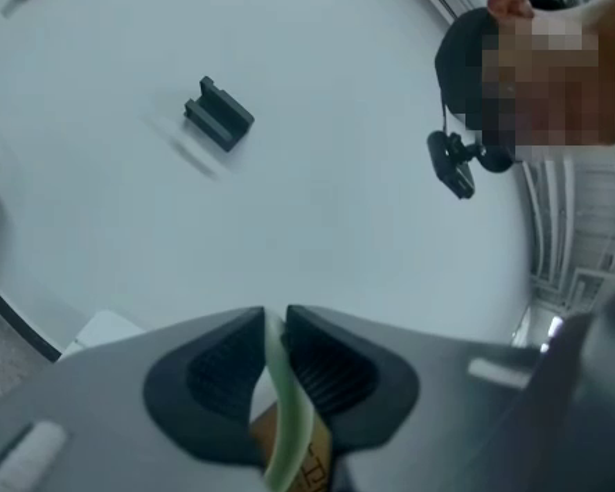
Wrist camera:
Tell me if pixel x=276, y=282 is beyond 17 inches from the camera.
Yep

How far from pixel x=322, y=239 is pixel x=369, y=32? A rough figure will do. Spell it out.
Thirty-three inches

So how far away from us is pixel x=122, y=311 in this picture? A rough figure will do. Spell it out.
Nineteen inches

Guess how far pixel x=406, y=58 is from the lens. A rough figure will do. Spell it out.
Twenty-six inches

Tell me how far it is between pixel x=122, y=311 and pixel x=129, y=97. A rough figure will do. Spell it out.
Twenty-five inches

